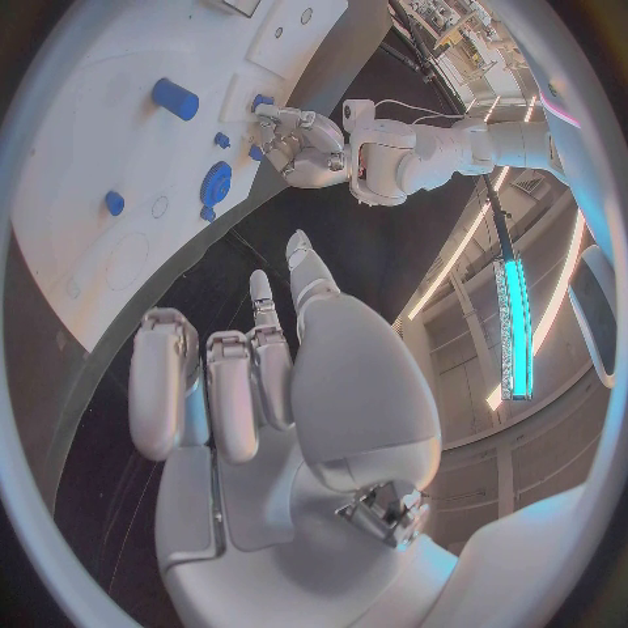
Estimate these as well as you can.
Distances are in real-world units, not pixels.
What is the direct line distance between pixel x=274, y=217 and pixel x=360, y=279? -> 64.3 cm.
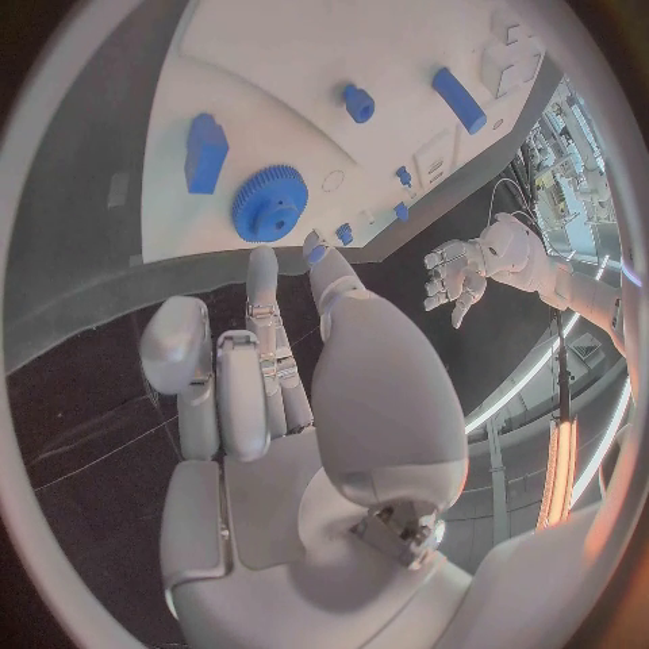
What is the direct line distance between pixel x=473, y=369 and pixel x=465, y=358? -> 10.1 cm.
